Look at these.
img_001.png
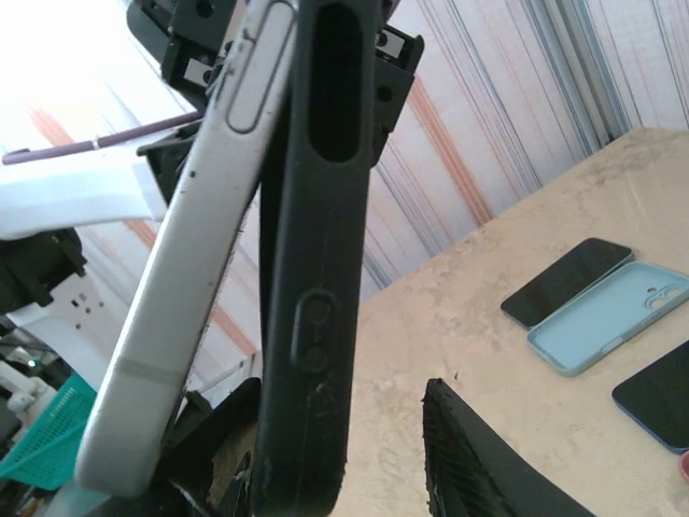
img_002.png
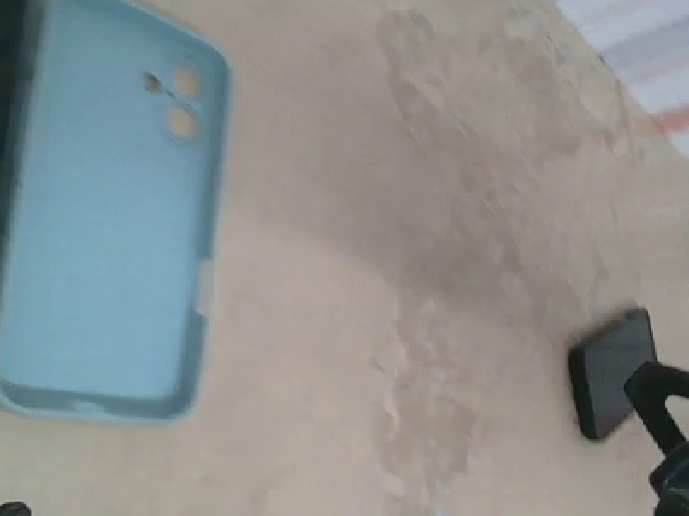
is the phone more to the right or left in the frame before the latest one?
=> Right
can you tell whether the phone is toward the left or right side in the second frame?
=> Right
